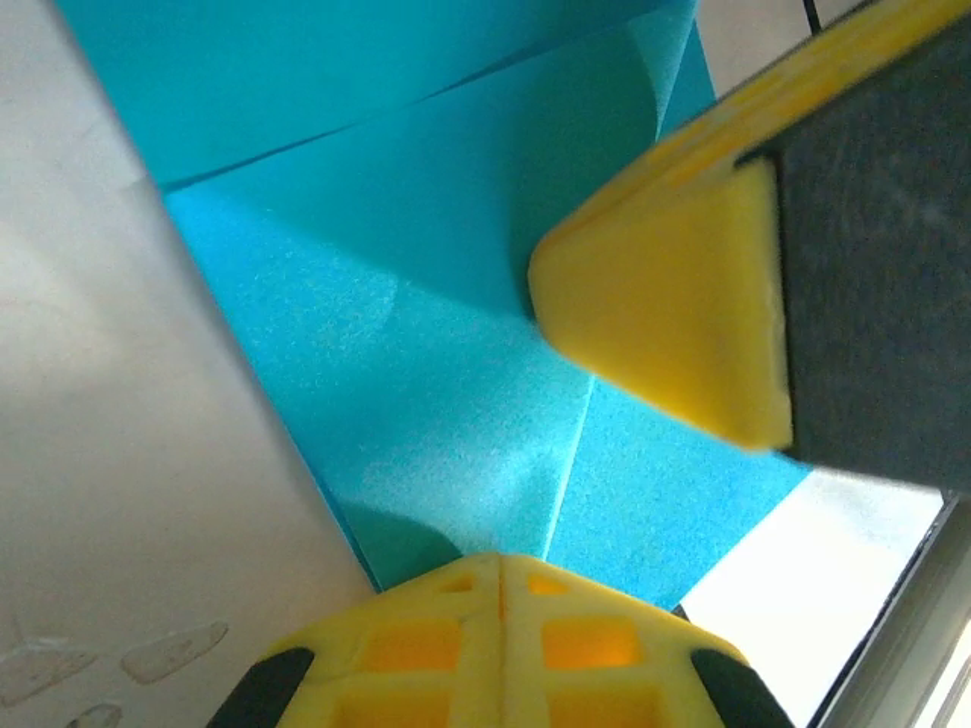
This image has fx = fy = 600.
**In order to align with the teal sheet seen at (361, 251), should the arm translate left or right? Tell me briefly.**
Hmm, left.

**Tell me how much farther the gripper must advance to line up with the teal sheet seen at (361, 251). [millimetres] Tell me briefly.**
Around 8 mm forward.

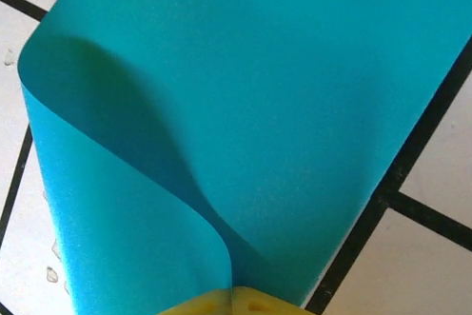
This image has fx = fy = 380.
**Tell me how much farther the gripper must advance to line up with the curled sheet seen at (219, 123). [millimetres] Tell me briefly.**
Around 16 mm forward.

